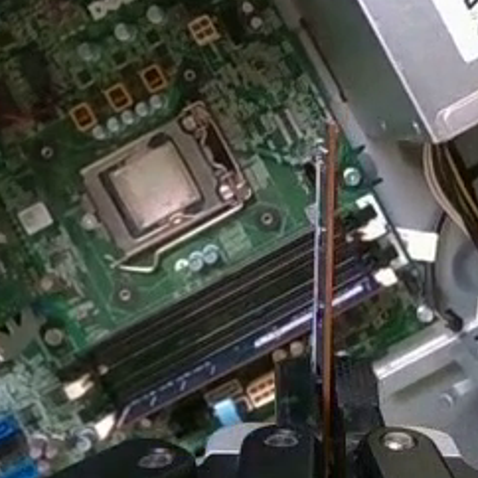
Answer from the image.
- How much distance separates the camera from the CPU socket, in centimeters?
- 35.7 centimetres or so.
- check: width of the CPU socket < 10 centimetres? True or false?
- true
- the depth at the motherboard, in centimeters?
- I'd say 36.3 centimetres.
